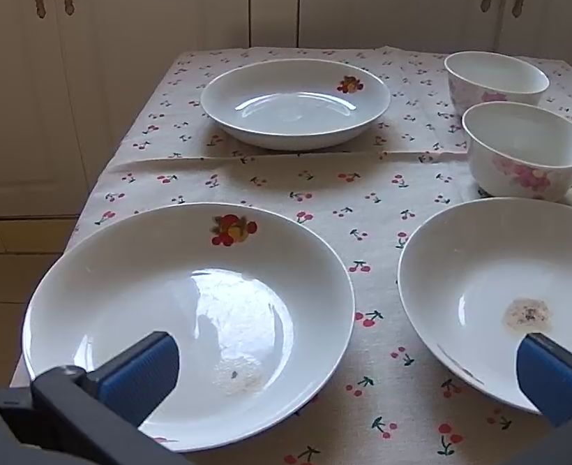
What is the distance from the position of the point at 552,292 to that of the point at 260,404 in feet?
0.635

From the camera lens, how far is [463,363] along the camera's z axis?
0.254 metres

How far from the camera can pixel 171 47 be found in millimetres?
904

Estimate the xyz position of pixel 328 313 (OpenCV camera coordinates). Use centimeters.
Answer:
(2.3, 4.3, 27.6)

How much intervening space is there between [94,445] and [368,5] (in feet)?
3.000

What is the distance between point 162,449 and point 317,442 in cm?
18.0

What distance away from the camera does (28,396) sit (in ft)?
0.302

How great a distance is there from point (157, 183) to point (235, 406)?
0.228 meters

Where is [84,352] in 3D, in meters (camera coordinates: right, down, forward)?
(-0.117, 0.069, 0.279)

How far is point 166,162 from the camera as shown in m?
0.441

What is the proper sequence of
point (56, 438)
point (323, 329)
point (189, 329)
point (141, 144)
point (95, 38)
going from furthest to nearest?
point (95, 38), point (141, 144), point (189, 329), point (323, 329), point (56, 438)

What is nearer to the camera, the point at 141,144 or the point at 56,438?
the point at 56,438

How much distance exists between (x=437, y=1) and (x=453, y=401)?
0.809 meters

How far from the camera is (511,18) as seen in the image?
0.857 m

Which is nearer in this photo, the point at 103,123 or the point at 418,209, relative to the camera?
the point at 418,209

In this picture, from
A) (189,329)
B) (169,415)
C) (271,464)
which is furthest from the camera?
(189,329)

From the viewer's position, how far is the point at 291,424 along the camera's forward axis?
0.804 feet

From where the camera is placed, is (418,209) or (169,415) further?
(418,209)

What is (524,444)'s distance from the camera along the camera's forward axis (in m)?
0.221

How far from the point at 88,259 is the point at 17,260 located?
1026 mm

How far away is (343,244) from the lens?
35.5 cm

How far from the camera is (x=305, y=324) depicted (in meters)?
0.285

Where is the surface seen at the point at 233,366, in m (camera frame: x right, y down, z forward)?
(-0.029, 0.071, 0.271)
